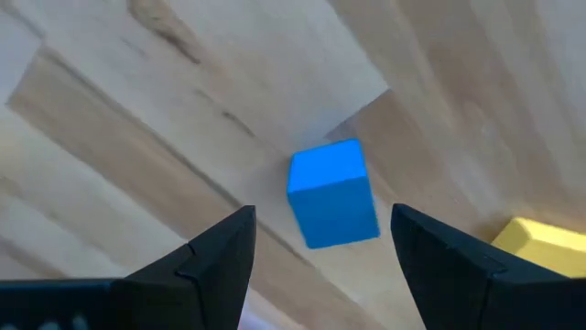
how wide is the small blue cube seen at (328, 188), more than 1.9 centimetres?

Yep

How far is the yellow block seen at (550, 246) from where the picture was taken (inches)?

Approximately 5.3 inches.

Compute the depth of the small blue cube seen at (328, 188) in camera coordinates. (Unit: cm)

Somewhere near 10.5 centimetres.

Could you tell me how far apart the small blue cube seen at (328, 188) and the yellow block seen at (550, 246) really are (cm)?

I get 11.2 centimetres.

